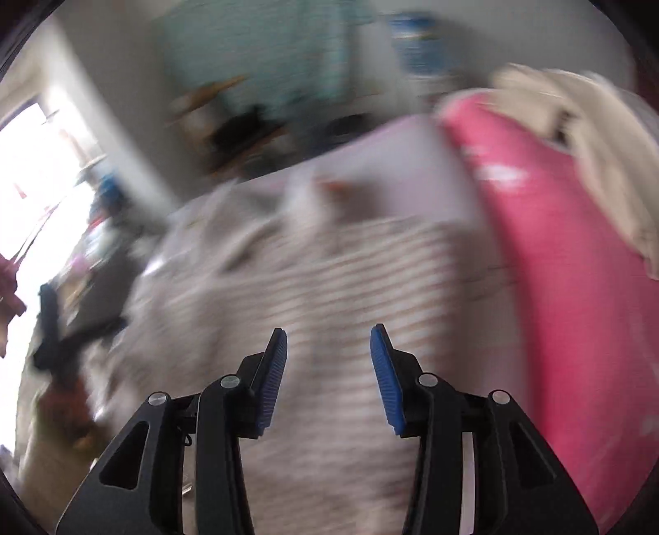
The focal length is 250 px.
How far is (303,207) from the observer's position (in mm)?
305

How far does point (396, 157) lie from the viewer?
0.316m

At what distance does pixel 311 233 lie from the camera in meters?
0.276

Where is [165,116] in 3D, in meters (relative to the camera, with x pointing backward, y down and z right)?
(-1.178, -1.026, -1.058)

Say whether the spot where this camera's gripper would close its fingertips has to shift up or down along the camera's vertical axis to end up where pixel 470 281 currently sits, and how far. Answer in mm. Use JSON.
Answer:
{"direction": "up", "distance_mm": 30}

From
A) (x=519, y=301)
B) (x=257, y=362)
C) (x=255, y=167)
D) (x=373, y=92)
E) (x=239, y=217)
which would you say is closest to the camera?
(x=257, y=362)

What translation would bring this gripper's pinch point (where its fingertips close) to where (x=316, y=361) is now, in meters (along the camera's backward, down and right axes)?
(-0.054, 0.031, -0.009)

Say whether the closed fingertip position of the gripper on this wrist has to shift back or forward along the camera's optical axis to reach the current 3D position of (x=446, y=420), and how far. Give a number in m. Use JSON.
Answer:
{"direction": "back", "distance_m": 0.072}

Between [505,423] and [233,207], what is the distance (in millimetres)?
374

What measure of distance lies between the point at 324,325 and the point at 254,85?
166.6cm

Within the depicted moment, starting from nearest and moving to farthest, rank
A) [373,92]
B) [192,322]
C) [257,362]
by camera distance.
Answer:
[257,362]
[192,322]
[373,92]

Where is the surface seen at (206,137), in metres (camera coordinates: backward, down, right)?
(-1.170, -0.766, -0.677)

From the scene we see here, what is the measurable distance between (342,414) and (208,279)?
0.258 meters

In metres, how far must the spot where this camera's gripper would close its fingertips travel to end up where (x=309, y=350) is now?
0.069

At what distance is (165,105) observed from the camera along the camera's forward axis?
1.162 m

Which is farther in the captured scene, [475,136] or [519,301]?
[475,136]

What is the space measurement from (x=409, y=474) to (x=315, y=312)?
0.144 metres

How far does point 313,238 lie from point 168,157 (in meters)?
1.537

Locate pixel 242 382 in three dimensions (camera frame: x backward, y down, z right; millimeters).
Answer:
(-76, 37, -28)

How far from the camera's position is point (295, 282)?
0.769 ft

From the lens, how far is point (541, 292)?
150 mm

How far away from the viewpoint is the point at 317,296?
21.3 cm

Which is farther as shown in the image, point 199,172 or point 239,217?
point 199,172

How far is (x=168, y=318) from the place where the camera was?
0.286 meters

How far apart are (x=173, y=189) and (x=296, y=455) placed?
1.618m

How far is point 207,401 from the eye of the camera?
0.064 metres
